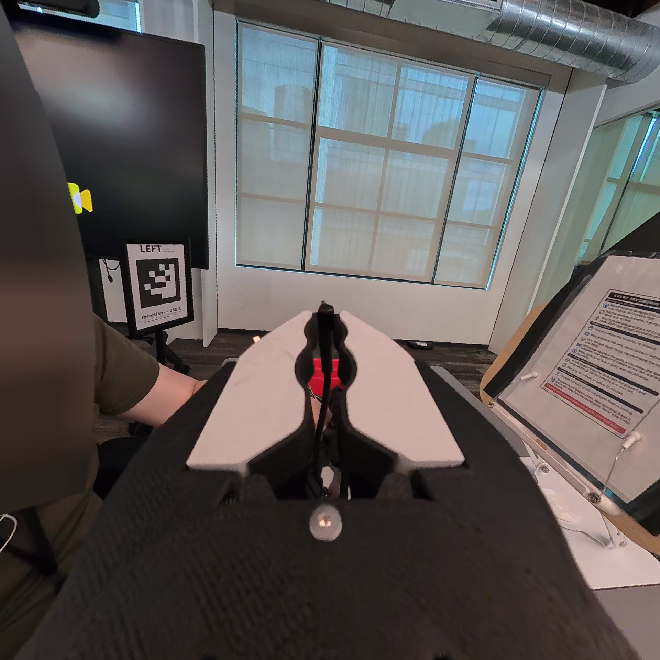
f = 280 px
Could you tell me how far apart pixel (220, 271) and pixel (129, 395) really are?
2.65 metres
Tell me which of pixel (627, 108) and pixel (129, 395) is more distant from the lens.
pixel (627, 108)
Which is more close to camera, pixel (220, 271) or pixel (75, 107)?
pixel (75, 107)
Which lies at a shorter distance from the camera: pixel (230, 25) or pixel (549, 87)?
pixel (230, 25)
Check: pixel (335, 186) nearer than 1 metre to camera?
no
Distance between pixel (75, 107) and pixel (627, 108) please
3.90 metres
